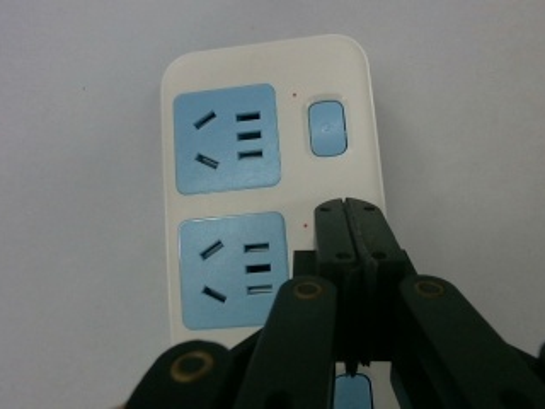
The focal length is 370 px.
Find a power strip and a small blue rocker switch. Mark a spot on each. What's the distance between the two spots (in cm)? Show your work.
Power strip: pixel (269, 183), depth ≈ 11.6 cm
Small blue rocker switch: pixel (326, 128), depth ≈ 11.7 cm
Offset in the image plane ≈ 2.5 cm
Depth offset = 11.7 - 11.6 = 0.1 cm
Total distance = sqrt(offset in the image plane^2 + depth offset^2) = sqrt(2.5^2 + 0.1^2) = 2.5 cm
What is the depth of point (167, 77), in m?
0.124
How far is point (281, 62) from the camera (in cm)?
12.1
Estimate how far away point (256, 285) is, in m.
0.113
